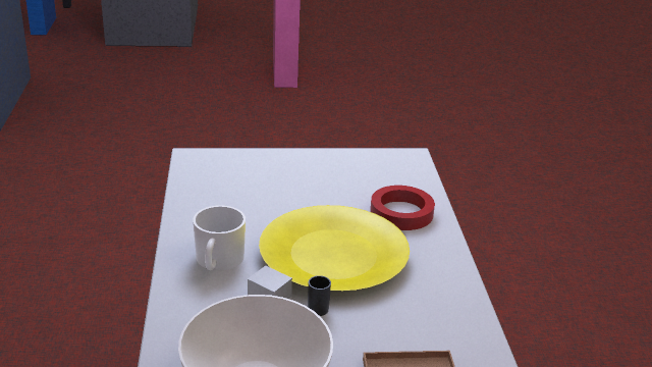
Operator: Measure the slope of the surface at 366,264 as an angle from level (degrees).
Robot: About 1°
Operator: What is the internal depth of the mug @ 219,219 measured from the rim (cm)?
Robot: About 6.7 centimetres
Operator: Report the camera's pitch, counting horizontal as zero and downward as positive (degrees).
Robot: About 30°
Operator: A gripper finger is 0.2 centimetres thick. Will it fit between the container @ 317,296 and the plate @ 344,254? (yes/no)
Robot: Yes
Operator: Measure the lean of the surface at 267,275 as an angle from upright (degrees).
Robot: About 90°
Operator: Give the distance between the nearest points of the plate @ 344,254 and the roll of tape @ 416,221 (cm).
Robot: About 0.7 centimetres
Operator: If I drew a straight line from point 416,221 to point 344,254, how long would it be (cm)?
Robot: About 14.7 centimetres
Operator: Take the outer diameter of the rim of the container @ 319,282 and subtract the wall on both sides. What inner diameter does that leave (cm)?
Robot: About 2.9 centimetres
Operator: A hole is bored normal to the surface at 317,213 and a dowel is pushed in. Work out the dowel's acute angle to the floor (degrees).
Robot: About 70°
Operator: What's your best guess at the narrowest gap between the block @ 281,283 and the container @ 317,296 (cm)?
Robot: About 3.2 centimetres
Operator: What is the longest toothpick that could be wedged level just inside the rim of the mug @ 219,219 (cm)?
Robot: About 7.2 centimetres
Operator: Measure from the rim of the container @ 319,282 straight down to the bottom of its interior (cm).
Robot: About 4.6 centimetres
